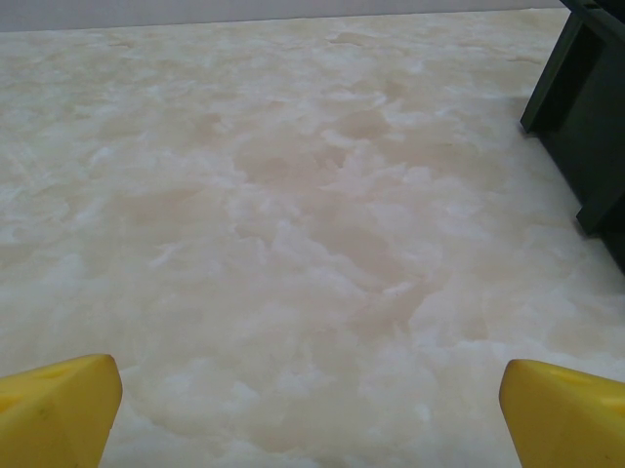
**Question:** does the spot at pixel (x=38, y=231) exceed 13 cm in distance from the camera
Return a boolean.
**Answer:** true

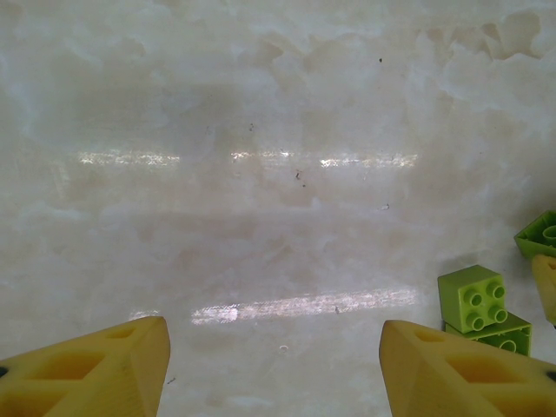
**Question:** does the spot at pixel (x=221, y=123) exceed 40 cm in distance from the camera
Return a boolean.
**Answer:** false

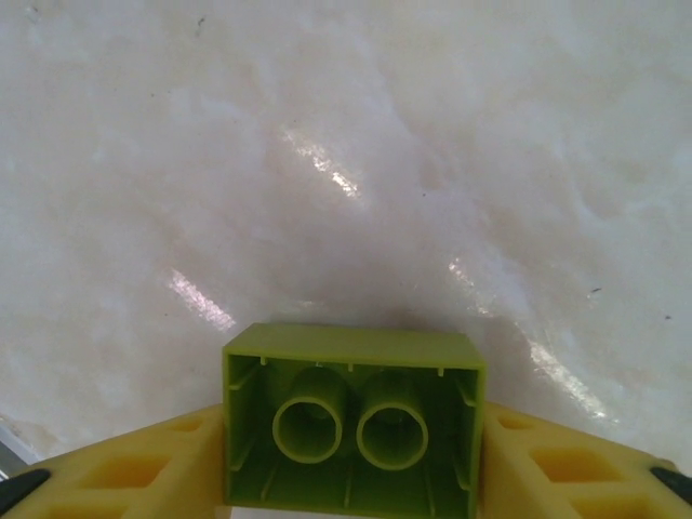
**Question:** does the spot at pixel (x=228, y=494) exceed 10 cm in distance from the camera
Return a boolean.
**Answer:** false

